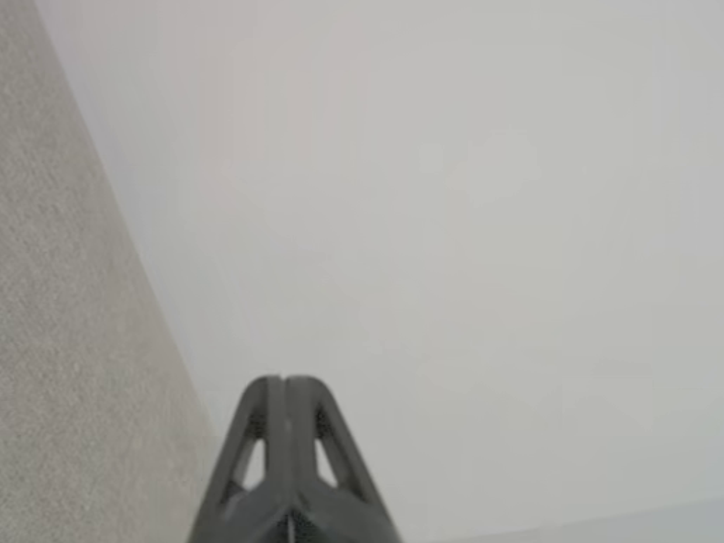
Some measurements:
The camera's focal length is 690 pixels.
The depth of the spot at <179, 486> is 39.1 cm.
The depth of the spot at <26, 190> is 29.1 cm.
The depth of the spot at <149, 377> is 38.4 cm.
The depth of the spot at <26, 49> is 32.7 cm.
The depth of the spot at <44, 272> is 29.0 cm.
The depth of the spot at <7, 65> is 30.4 cm.
